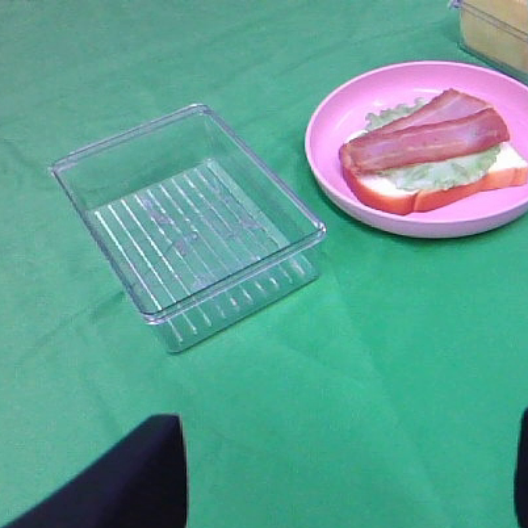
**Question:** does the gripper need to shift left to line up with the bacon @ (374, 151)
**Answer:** nope

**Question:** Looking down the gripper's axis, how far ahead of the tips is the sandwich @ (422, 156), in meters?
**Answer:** 0.412 meters

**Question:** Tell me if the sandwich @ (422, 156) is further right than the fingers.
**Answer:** yep

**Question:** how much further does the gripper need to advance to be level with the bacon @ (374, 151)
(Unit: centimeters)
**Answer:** 41.9 centimeters

